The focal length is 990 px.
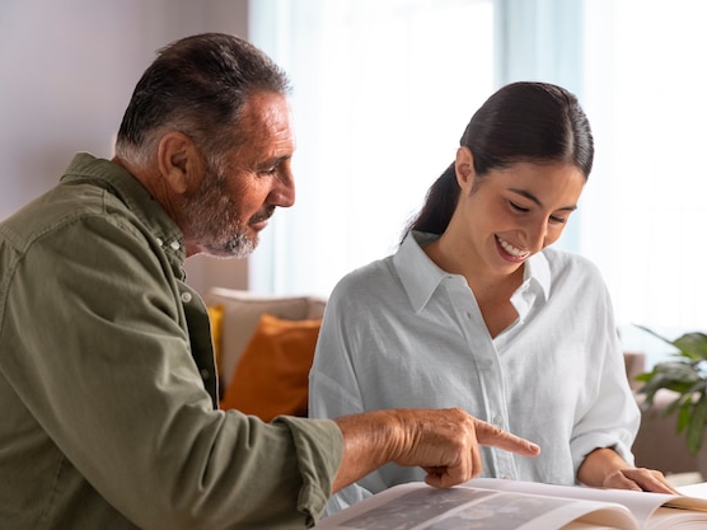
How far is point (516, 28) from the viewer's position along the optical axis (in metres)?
4.05

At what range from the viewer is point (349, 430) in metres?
0.98

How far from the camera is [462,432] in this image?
107 cm

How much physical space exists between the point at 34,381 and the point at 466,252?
815 millimetres

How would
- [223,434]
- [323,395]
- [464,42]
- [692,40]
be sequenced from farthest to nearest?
[464,42] → [692,40] → [323,395] → [223,434]

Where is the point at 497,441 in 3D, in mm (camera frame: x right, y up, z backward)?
(164, -201, -1119)

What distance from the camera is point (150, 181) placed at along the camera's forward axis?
46.0 inches

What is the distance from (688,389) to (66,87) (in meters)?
3.50

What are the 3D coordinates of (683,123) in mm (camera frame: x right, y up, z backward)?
(1206, 516, -3592)

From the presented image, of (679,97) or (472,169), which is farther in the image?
(679,97)

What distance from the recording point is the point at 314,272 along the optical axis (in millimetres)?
4855

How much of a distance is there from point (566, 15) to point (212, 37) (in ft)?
9.77

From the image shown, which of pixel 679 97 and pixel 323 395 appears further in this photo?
pixel 679 97

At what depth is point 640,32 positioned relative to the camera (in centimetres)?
371

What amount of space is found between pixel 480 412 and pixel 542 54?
2754mm

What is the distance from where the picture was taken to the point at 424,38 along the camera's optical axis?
4448 millimetres

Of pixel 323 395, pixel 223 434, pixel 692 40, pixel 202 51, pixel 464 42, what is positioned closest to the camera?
pixel 223 434

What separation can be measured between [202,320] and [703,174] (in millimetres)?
2806

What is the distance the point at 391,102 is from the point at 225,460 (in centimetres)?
384

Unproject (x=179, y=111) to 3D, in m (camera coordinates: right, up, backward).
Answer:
(-0.20, 0.18, -1.15)

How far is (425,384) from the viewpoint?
147 centimetres

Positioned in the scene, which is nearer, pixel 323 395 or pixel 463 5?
pixel 323 395

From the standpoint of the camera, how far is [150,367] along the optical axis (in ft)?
2.90
